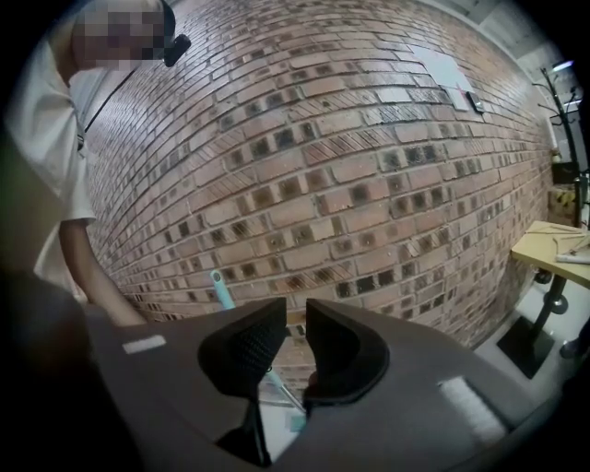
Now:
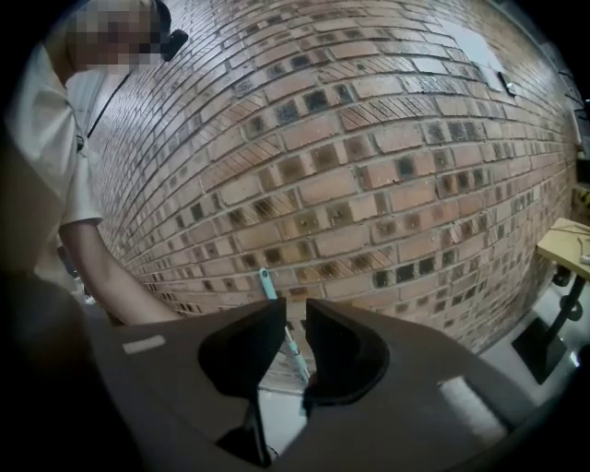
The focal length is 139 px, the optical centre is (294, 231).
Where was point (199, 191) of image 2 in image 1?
[186, 211]
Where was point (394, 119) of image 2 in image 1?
[350, 152]
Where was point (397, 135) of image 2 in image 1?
[353, 166]
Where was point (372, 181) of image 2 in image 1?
[329, 207]
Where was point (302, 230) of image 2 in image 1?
[272, 248]
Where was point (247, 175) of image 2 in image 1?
[227, 201]
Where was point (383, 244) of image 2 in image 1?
[341, 260]
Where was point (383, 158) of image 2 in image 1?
[339, 187]
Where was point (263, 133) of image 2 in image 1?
[240, 166]
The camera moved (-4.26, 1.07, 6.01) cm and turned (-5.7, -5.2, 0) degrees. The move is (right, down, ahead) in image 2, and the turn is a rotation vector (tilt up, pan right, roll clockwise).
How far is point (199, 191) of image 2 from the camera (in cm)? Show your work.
In image 1: (186, 211)
Lens distortion: too large to triangulate
Estimated depth ≈ 33.6 cm
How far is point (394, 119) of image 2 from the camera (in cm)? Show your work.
In image 1: (350, 152)
Lens distortion: too large to triangulate
Estimated depth ≈ 19.8 cm
